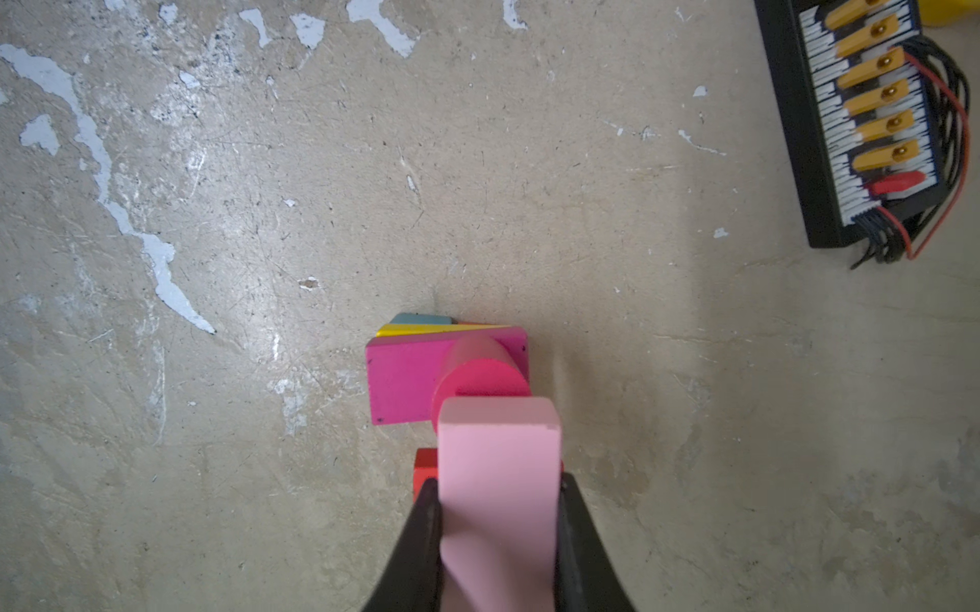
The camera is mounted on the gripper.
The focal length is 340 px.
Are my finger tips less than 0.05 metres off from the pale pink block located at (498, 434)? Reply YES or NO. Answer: YES
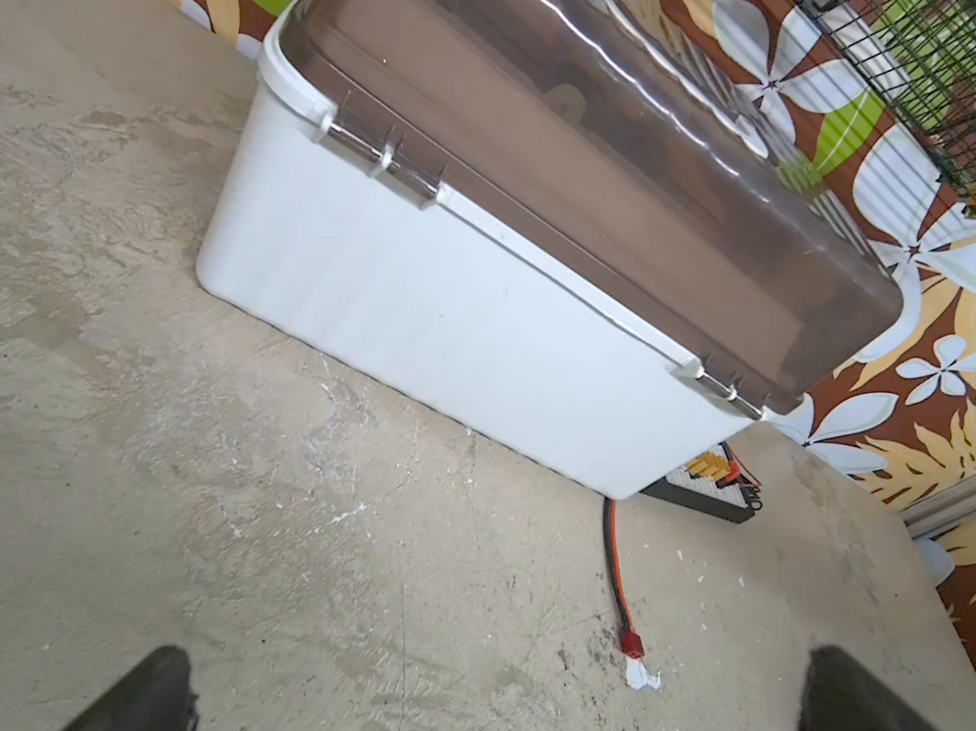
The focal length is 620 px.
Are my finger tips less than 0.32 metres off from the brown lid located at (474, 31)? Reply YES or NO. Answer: YES
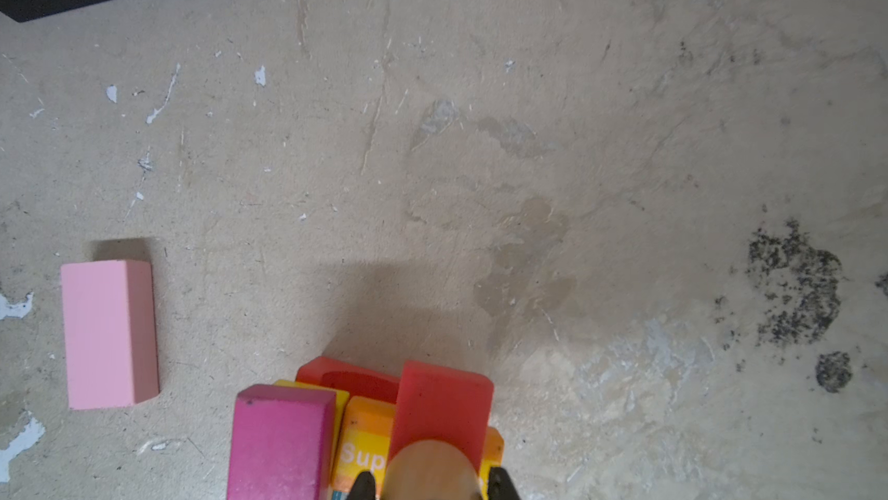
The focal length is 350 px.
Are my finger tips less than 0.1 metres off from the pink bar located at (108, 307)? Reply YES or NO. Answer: NO
